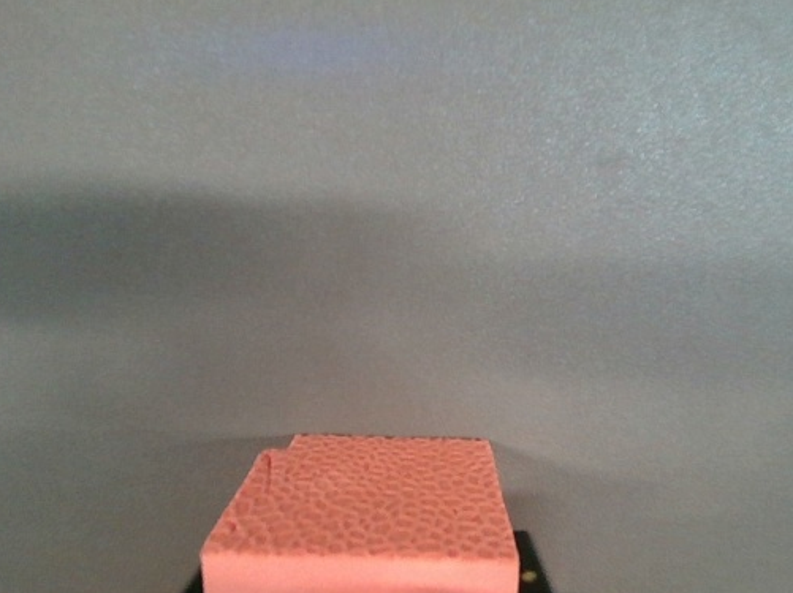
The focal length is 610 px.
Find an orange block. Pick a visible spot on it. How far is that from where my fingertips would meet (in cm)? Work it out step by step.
Where the fingertips would meet: pixel (376, 554), depth ≈ 16.4 cm
Orange block: pixel (361, 559), depth ≈ 11.0 cm
Forward = object depth − fingertip depth = 11.0 − 16.4 = -5.4 cm
Right of the fingertips ≈ 0.1 cm
Down from the fingertips ≈ -1.9 cm
Total distance = √(forward² + right² + down²) = √((-5.4)² + 0.1² + (-1.9)²) = 5.7 cm
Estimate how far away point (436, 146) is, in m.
0.15
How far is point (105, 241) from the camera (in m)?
0.15
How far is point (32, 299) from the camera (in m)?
0.16
